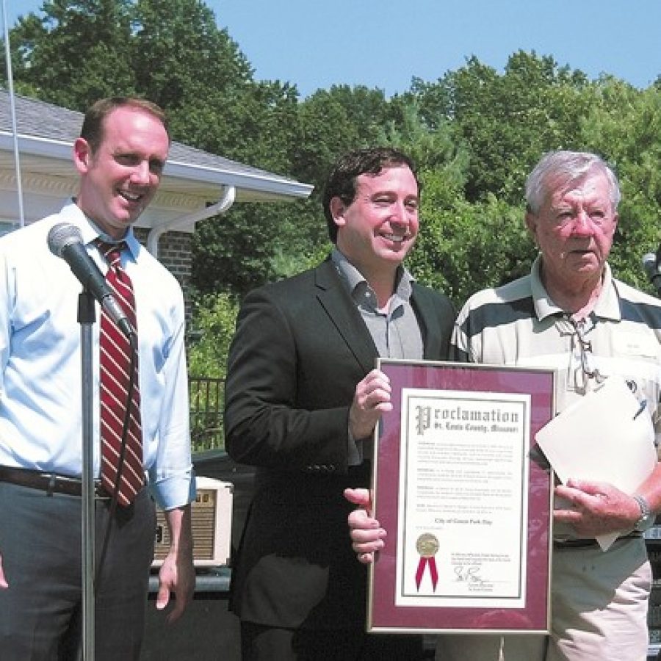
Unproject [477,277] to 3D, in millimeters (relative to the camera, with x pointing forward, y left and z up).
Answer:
(31938, -3493, 1246)

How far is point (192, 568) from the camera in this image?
388 cm

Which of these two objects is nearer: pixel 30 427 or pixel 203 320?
pixel 30 427

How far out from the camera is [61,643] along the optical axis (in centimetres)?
354

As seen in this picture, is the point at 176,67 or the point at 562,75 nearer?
the point at 176,67

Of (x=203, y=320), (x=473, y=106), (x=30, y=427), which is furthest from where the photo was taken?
(x=473, y=106)

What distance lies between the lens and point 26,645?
345cm

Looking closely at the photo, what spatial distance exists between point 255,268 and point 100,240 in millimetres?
41687

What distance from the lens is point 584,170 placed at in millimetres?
3682

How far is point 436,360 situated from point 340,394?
0.28 metres

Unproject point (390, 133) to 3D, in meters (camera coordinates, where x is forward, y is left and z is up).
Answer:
(49.59, -2.20, 7.26)

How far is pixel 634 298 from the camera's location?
3.83 m

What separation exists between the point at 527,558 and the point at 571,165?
3.53 ft

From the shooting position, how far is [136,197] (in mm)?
3645

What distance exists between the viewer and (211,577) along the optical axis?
480cm

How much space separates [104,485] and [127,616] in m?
0.38

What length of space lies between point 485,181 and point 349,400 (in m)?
48.1

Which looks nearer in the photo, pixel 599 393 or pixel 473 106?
pixel 599 393

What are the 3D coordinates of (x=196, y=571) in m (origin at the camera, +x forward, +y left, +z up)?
(4.85, 0.48, -0.87)

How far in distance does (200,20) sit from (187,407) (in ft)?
181

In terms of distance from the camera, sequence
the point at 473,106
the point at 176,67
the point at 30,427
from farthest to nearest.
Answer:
the point at 473,106 → the point at 176,67 → the point at 30,427

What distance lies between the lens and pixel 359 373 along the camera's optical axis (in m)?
3.71

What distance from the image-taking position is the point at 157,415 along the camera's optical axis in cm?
376
